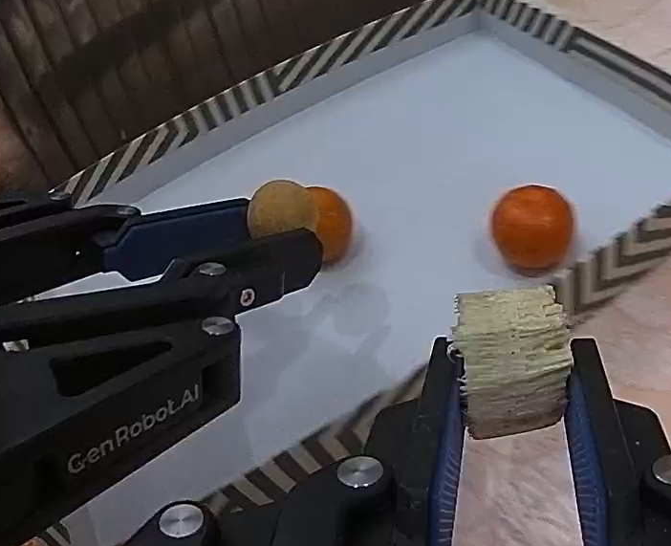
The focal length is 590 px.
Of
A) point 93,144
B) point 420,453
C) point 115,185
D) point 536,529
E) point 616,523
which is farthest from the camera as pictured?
point 93,144

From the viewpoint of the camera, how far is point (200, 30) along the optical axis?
0.434m

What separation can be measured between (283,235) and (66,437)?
10.0cm

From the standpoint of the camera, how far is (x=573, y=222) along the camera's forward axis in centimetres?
21.1

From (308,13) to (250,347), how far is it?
1.106ft

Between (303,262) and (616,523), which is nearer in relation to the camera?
(616,523)

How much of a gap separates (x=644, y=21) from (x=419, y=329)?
27.6 centimetres

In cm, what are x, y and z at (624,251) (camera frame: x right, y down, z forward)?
(10.0, -0.6, 18.7)

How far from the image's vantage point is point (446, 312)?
0.746ft

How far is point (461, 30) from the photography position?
359mm

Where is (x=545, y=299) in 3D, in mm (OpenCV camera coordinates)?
(41, 6, 111)

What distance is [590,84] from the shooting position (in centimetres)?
28.5

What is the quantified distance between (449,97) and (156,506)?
0.259 metres

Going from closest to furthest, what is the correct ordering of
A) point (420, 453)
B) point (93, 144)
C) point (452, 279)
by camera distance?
point (420, 453) → point (452, 279) → point (93, 144)

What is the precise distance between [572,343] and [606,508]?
4.4cm

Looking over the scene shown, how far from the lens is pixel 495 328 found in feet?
0.355

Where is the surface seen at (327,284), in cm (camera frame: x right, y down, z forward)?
(-0.4, 0.5, 25.5)

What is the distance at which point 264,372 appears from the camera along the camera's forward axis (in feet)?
0.776

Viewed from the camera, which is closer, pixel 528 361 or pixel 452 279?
pixel 528 361

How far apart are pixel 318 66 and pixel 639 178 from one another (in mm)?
197

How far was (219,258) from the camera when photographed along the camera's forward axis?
157 millimetres

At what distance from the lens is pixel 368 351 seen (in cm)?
22.7

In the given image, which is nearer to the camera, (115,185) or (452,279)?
(452,279)
